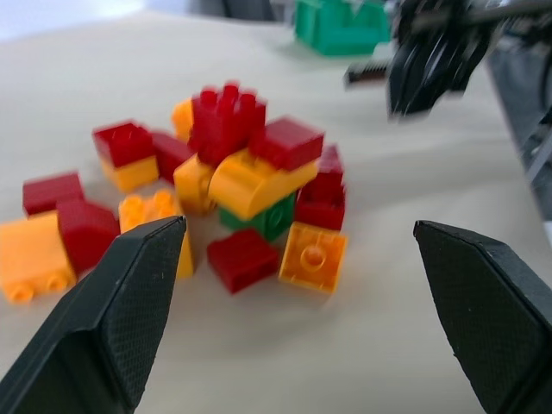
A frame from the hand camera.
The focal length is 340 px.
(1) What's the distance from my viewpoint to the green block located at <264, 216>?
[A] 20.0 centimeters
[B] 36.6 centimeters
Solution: A
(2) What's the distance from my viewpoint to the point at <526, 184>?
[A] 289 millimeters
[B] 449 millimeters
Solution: A
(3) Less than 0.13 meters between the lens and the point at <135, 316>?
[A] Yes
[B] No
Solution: A
